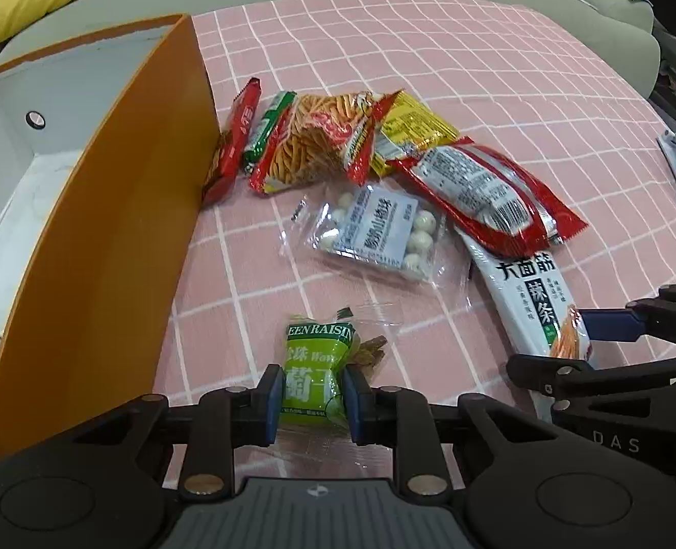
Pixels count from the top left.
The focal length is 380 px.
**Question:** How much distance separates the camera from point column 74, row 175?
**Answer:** 109 mm

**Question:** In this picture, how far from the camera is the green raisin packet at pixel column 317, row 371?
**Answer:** 142 mm

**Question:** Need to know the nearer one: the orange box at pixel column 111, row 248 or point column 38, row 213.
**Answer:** The orange box at pixel column 111, row 248

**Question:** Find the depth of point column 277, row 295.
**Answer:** 214 mm

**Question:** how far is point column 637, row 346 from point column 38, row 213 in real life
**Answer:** 473 mm

